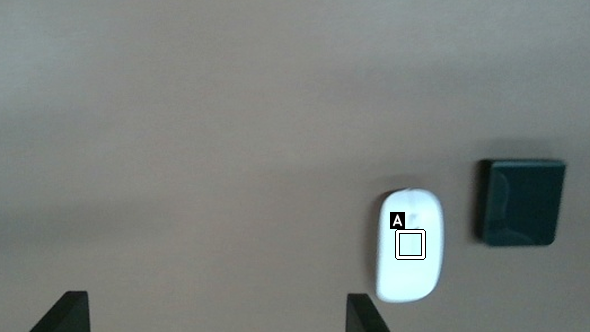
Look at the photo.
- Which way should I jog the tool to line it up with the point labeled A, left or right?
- Right
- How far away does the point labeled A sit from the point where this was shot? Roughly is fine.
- 403 millimeters
